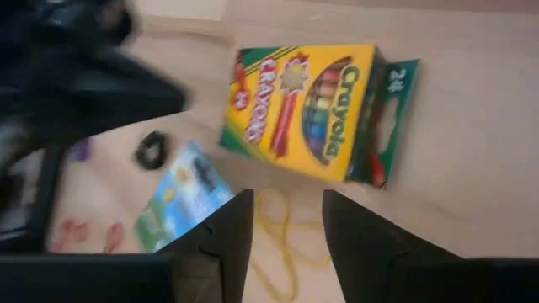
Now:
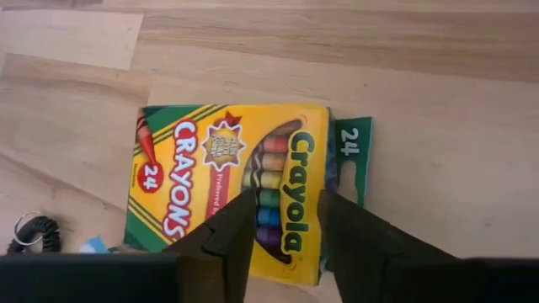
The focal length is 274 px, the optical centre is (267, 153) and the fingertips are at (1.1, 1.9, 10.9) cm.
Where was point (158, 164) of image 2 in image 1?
[247, 90]
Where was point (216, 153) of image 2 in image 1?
[289, 82]
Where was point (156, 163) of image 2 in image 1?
[246, 89]
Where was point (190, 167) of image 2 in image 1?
[269, 92]
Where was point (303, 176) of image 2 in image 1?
[348, 101]
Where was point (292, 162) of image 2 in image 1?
[341, 89]
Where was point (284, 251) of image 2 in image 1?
[325, 156]
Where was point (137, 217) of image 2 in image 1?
[228, 127]
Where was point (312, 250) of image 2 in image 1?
[344, 157]
